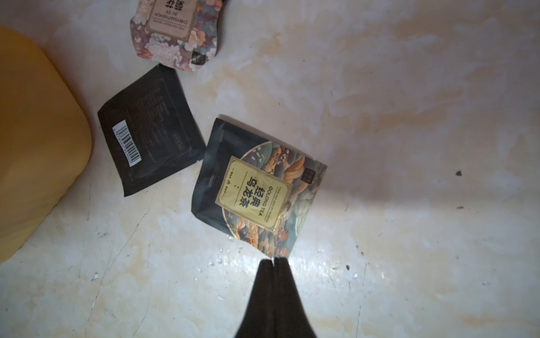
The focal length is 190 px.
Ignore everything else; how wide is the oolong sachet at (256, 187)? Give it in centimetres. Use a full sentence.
The estimated width of the oolong sachet at (256, 187) is 9.1 cm.
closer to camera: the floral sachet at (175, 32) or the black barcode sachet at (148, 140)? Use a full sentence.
Of the black barcode sachet at (148, 140) and the floral sachet at (175, 32), the one nearer the lens is the floral sachet.
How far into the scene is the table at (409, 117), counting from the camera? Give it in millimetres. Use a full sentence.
The estimated depth of the table at (409, 117) from the camera is 122 mm.
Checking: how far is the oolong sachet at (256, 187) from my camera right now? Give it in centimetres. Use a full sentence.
The oolong sachet at (256, 187) appears at a camera distance of 14.6 cm.
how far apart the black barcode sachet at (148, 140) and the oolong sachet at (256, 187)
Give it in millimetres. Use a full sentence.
Between the black barcode sachet at (148, 140) and the oolong sachet at (256, 187), the distance is 104 mm.
